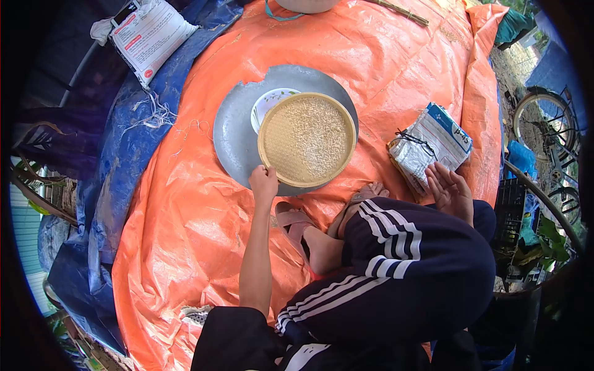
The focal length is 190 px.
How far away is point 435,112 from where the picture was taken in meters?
0.470

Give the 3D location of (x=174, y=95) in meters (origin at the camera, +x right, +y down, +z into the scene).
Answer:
(-0.571, -0.371, 0.639)

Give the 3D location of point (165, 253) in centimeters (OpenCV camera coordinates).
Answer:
(-53.5, 28.9, 55.1)

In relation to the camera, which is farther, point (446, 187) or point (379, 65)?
point (379, 65)

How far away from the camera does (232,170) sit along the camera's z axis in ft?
1.916

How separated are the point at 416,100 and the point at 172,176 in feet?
3.368

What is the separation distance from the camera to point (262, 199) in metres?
0.436

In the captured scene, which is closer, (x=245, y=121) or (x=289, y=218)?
(x=289, y=218)

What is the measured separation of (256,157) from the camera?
628mm

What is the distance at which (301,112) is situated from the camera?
0.527 metres

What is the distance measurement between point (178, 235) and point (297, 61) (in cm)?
81.4

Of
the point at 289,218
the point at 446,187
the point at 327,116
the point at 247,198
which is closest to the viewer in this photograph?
the point at 446,187

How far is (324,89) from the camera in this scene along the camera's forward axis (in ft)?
2.129

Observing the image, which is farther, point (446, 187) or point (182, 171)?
point (182, 171)

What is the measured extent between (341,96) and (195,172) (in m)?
0.590

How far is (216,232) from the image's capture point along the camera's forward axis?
1.938ft

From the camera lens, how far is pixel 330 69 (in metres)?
0.662

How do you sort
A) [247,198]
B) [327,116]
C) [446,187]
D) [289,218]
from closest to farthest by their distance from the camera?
[446,187] → [327,116] → [289,218] → [247,198]

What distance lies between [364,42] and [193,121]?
2.659 feet

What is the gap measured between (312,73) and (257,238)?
0.595 meters

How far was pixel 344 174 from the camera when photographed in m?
0.621

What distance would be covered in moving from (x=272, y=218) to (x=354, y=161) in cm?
34.6

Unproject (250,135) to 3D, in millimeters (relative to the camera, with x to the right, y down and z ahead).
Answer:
(-188, -154, 644)
